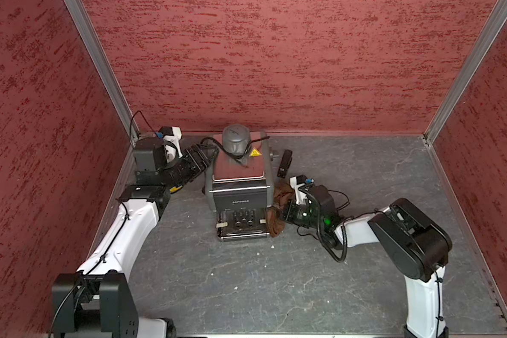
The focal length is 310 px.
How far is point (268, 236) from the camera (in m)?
0.946
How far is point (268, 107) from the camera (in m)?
1.161
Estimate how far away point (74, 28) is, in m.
0.900
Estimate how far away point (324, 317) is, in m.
0.815
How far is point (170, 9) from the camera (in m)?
0.884
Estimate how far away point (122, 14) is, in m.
0.903
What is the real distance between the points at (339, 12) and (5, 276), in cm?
103.9
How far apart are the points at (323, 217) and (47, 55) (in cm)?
81.0
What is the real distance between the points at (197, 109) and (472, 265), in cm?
104.0
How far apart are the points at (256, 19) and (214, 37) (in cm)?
14.3
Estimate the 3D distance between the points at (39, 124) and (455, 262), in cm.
118.6
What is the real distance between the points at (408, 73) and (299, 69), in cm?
37.4
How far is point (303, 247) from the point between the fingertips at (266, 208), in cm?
16.2
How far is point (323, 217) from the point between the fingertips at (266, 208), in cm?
22.0
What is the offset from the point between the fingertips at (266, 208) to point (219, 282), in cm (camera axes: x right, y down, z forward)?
-13.3, 19.4, -8.6
